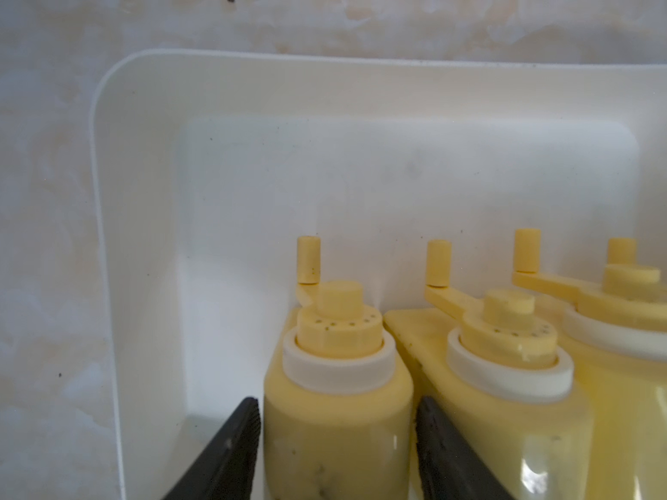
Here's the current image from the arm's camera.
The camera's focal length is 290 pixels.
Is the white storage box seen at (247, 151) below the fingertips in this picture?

No.

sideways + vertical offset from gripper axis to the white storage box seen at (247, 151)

46 millimetres to the left, then 64 millimetres up.

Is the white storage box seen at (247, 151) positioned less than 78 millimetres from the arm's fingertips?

No.

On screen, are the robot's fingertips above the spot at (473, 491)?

Yes.

